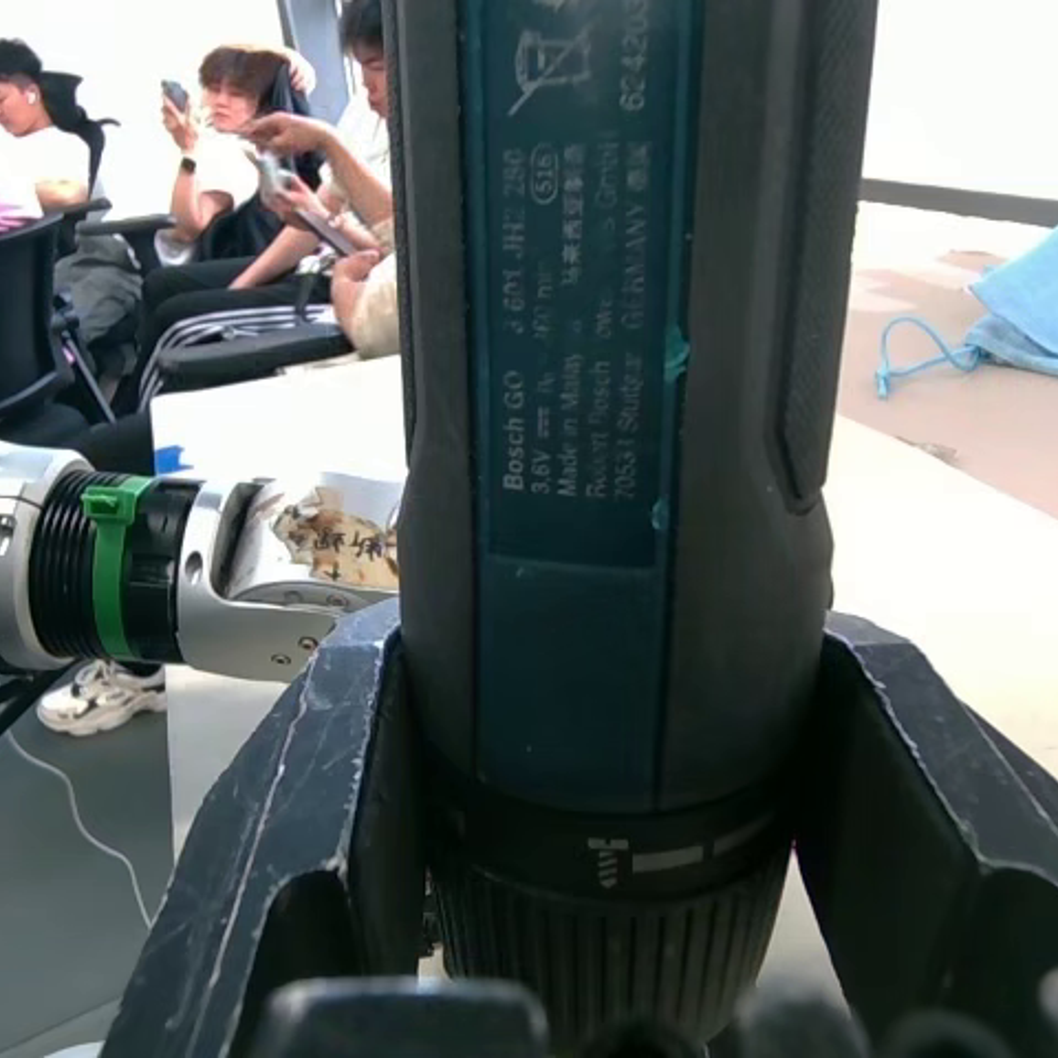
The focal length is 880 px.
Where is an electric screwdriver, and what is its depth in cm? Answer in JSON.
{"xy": [622, 336], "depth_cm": 5.9}
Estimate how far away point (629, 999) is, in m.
0.08
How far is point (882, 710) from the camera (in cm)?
6.7
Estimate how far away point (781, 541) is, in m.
0.06
